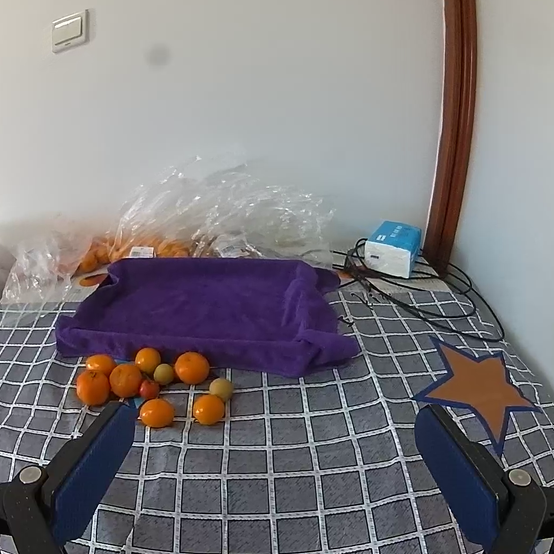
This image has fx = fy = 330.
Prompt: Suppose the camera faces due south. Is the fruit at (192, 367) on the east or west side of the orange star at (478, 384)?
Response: East

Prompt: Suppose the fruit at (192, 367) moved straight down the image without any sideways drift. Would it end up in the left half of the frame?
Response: Yes

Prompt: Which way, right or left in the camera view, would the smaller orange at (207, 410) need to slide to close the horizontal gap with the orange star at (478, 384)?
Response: Right

